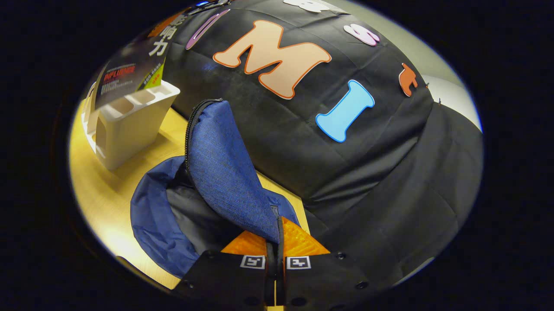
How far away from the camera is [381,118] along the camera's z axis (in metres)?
0.504

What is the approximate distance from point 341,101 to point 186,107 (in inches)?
26.46

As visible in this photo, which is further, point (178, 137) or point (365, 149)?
point (365, 149)

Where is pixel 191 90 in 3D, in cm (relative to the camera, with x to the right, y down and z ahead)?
(-37.1, -33.5, 44.4)

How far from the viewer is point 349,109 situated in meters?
0.490

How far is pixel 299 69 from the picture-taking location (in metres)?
0.399

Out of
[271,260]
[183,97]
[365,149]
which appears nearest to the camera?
[271,260]

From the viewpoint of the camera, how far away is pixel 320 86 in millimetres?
445

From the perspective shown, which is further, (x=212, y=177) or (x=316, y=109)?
(x=316, y=109)

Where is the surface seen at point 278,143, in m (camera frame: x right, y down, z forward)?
(0.005, -0.071, 0.556)

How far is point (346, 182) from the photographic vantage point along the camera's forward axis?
0.654 m

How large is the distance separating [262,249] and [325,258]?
1.73 inches

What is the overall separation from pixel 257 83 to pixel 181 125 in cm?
37.4

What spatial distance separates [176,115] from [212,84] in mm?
249

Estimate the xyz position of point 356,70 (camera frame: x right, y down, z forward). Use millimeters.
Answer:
(340, -433, 403)

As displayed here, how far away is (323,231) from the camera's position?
29.50 inches

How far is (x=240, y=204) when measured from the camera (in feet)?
0.285

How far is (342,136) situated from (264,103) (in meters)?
0.356

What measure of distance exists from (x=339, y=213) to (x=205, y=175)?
0.856 metres

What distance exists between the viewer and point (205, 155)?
8.5 centimetres

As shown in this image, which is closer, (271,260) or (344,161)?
(271,260)

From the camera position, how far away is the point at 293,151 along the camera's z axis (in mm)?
575

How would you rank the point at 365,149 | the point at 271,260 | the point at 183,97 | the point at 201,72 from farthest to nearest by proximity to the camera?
the point at 365,149 → the point at 183,97 → the point at 201,72 → the point at 271,260
